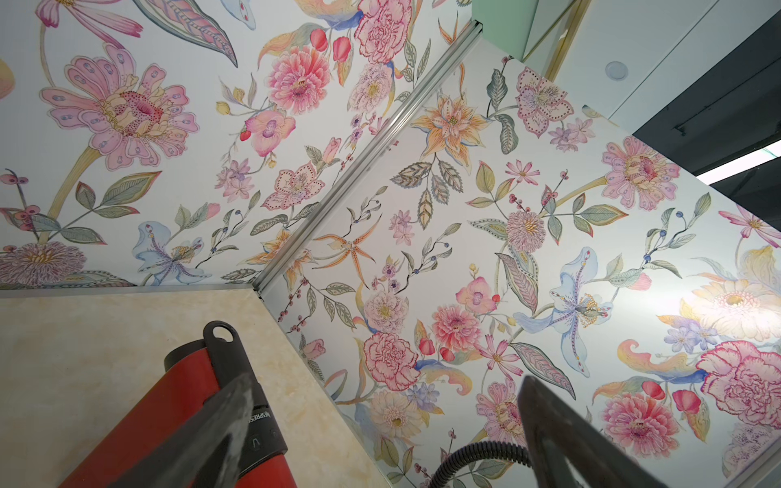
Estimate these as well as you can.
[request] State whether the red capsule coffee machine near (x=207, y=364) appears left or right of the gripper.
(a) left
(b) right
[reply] (a)
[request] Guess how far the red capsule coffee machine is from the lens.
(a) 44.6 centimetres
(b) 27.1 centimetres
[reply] (b)
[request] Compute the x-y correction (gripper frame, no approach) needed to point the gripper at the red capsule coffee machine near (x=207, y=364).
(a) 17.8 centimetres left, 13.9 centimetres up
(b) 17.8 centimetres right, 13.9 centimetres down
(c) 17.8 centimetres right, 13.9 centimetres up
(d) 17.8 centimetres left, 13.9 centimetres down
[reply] (d)
